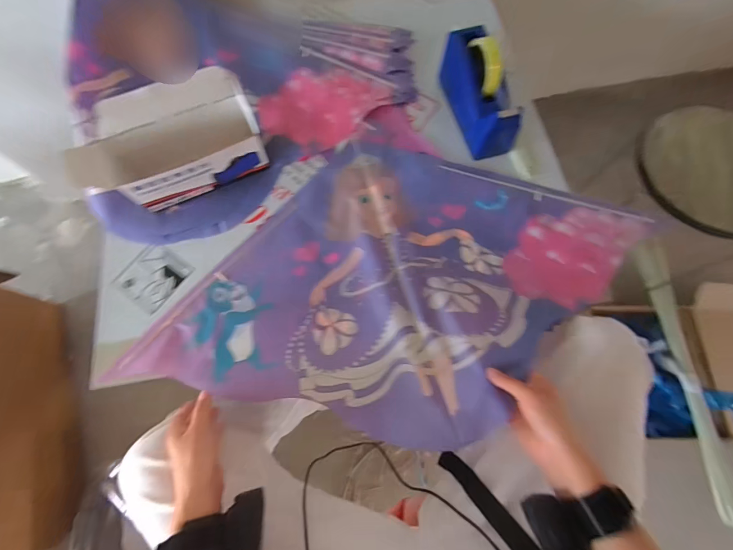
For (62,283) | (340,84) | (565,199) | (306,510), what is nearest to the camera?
(306,510)

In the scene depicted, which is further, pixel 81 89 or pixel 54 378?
pixel 54 378

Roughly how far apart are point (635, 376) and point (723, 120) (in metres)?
0.613

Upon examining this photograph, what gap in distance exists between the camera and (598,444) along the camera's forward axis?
1.414 feet

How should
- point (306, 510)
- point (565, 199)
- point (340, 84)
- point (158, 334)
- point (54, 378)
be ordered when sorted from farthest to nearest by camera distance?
point (54, 378)
point (340, 84)
point (565, 199)
point (158, 334)
point (306, 510)

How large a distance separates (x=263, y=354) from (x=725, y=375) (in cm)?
150.3

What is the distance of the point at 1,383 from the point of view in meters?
0.717

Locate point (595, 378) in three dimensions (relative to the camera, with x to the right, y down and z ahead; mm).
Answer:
(303, 137, 455)

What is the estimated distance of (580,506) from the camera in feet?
1.086

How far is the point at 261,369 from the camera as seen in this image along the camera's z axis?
50.8cm

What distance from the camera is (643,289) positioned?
988mm

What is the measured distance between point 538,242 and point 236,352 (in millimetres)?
508

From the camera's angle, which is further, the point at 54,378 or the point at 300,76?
the point at 54,378

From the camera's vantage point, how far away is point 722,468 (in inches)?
31.46

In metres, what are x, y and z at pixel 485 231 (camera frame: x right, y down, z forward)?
(0.197, -0.071, 0.569)

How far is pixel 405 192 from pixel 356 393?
1.102 ft

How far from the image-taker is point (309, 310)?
0.532 meters

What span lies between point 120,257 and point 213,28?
0.477m

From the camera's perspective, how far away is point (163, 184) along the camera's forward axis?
1.684 feet

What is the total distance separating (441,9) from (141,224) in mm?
749

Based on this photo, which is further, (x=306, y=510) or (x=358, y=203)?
(x=358, y=203)

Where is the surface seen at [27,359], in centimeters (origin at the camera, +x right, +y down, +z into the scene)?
(-75.5, 18.7, 76.8)

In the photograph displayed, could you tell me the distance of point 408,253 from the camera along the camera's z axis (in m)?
0.550
